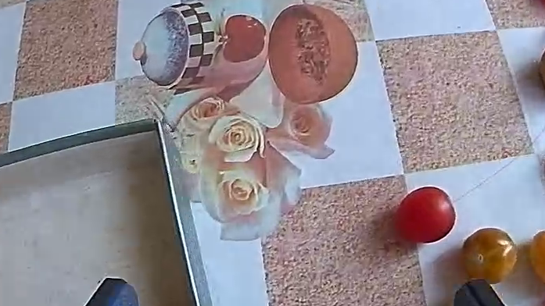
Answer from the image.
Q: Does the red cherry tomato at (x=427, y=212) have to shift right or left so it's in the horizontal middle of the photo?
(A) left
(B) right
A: (A)
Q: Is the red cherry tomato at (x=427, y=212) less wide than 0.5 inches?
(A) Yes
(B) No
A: (B)
